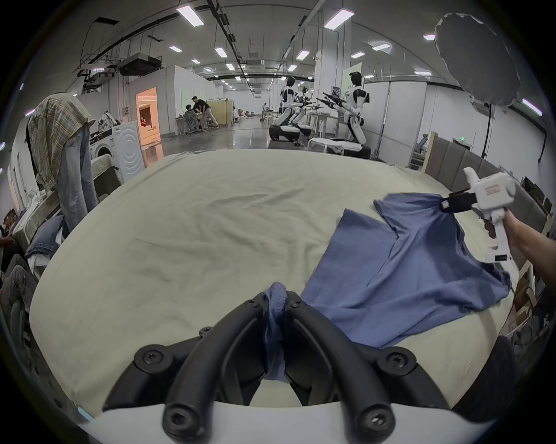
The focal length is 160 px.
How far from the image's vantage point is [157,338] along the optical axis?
14.1cm

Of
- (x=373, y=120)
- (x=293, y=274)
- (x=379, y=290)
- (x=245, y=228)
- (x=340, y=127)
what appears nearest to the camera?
(x=379, y=290)

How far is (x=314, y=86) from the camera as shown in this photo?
4.367 m

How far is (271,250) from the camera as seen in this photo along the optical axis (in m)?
0.284

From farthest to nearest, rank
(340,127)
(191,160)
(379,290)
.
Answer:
(340,127)
(191,160)
(379,290)

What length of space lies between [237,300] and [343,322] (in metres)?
0.138

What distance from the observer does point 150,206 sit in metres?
0.379

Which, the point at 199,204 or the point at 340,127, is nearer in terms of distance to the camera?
the point at 199,204

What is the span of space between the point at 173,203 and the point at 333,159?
31.31 inches

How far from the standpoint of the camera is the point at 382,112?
8.210 feet

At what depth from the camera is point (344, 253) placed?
27.4 centimetres

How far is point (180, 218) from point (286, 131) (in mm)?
3615

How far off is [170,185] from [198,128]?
652.2 centimetres

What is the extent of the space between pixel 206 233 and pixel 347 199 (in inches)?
15.36

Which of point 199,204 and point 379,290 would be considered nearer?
point 379,290

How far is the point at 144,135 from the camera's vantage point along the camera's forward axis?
4665 mm

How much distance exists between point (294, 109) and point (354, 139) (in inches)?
68.02

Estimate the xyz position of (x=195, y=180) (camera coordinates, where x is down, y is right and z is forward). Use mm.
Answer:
(-147, -288, 513)

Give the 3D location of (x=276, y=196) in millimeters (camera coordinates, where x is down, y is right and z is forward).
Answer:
(-71, -5, 438)

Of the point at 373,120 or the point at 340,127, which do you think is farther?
the point at 340,127

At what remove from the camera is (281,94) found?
2.924 meters

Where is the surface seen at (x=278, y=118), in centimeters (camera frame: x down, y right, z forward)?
(-240.1, 0.6, 329.9)

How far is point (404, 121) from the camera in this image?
1978mm
